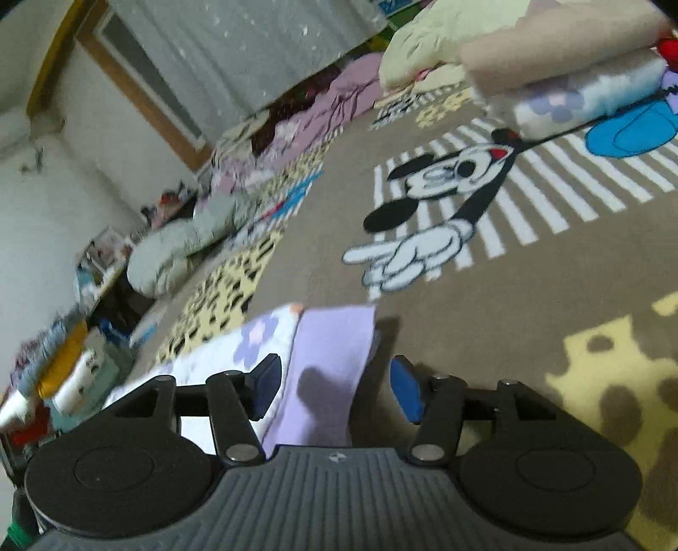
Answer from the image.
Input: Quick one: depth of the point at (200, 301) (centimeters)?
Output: About 57.9 cm from the camera.
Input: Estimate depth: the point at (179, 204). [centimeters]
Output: Around 180.8 cm.
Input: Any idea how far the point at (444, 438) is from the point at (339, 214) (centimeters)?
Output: About 37.6 cm.
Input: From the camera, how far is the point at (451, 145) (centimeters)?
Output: 34.7 cm.
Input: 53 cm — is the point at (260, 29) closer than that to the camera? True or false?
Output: false
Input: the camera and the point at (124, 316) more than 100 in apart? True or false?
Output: false
